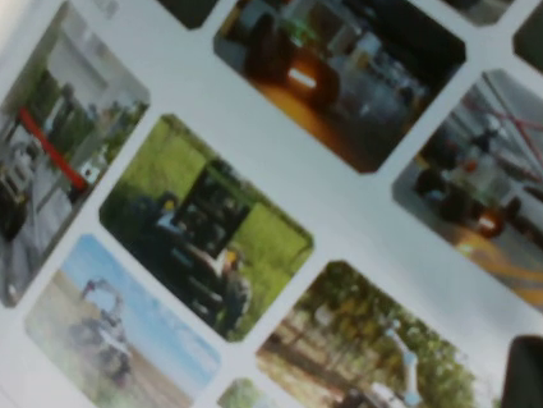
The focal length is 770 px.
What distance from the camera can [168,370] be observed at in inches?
6.24

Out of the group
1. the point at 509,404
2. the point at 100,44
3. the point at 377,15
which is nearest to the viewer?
the point at 509,404

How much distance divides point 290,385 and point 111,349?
39 millimetres

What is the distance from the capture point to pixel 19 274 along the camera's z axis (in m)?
0.17

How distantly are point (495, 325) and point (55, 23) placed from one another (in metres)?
0.12

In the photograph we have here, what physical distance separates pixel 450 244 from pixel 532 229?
0.01 m

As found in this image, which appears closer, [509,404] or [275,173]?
[509,404]

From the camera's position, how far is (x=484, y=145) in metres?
0.14

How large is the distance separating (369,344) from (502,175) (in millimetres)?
39

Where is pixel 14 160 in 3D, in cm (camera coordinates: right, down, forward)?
(-5.9, -1.0, 17.6)

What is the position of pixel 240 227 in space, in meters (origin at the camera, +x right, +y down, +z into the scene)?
(-0.006, 0.004, 0.150)

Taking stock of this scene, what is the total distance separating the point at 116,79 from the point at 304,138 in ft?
0.15

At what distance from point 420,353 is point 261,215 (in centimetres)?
3.9

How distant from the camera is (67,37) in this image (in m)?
0.17

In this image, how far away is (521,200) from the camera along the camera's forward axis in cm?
13.5

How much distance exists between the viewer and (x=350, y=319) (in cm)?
14.6

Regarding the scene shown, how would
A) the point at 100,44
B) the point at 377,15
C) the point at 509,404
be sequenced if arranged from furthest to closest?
the point at 100,44, the point at 377,15, the point at 509,404

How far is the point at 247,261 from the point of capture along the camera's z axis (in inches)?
5.91

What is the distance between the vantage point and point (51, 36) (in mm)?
176

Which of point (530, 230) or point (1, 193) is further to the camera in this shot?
point (1, 193)

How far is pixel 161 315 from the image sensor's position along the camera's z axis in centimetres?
15.8

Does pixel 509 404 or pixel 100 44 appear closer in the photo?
pixel 509 404

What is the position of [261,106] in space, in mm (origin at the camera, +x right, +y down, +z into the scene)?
(-2, -18, 146)
